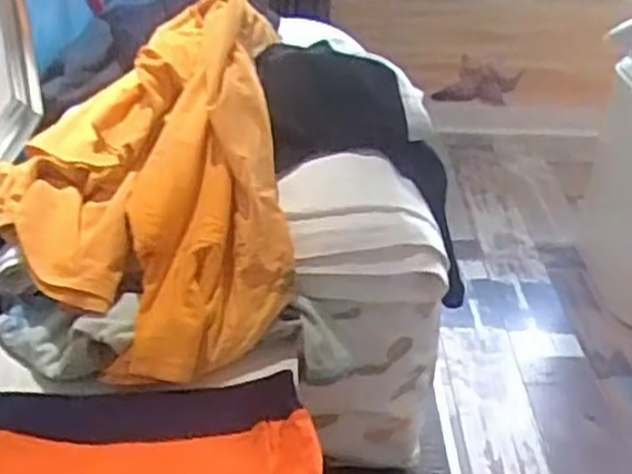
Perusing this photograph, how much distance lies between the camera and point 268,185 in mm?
782

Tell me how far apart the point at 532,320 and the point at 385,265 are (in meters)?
1.487

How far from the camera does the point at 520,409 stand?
1.856 metres

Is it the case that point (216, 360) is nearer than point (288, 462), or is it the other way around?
point (288, 462)

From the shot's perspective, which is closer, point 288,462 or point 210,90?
point 288,462

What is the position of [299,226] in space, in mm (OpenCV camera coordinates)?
(-17, -11, 797)

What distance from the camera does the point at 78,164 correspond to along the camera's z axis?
78.9 centimetres

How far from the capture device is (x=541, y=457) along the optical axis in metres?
1.744

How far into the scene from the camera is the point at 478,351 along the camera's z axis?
201.5cm

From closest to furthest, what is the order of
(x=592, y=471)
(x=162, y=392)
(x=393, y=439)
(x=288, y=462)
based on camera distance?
(x=288, y=462) → (x=162, y=392) → (x=393, y=439) → (x=592, y=471)

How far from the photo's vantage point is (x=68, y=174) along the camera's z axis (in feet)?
2.621

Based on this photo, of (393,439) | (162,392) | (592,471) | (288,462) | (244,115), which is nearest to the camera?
(288,462)

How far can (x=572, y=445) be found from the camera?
1782 mm

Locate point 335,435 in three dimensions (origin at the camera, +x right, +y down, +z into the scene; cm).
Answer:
(2.3, 22.7, 90.0)

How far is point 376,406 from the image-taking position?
0.906m

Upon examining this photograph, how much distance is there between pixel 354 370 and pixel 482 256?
1.700 meters

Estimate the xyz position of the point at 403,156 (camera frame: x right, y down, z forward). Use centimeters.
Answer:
(9.6, -8.9, 86.2)

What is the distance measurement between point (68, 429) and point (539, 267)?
198.2cm

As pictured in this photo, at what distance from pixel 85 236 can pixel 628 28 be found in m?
1.506

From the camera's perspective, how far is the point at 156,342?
2.322 feet

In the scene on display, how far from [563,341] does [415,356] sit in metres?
1.318

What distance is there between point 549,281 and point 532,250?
0.600ft

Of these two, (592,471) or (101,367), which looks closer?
(101,367)
